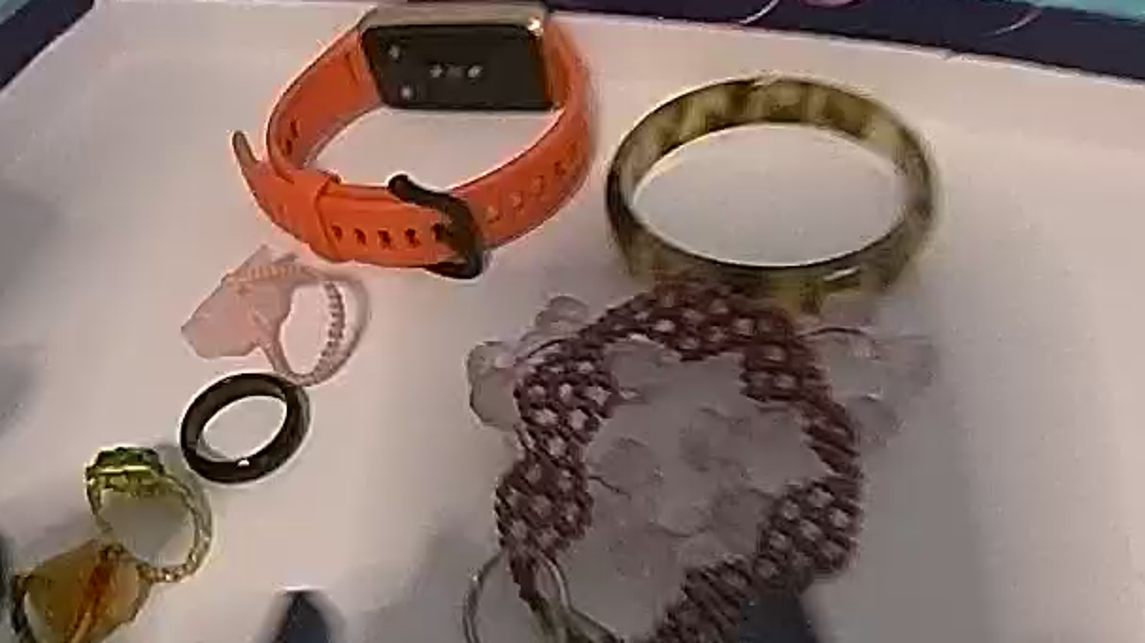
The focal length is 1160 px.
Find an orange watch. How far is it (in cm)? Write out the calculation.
Location: (491, 53)
Edge pixels: (304, 243), (562, 31)
Apparent span = sqrt((562 - 304)**2 + (243 - 31)**2) = 334 px
Physical span ~ 6.7 cm
Depth = focal length * physical span / apparent span = 1160 * 6.7 / 334 = 23.3 cm
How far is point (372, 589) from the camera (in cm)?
17.0
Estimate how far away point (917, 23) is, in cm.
21.1
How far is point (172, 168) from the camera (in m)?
0.25
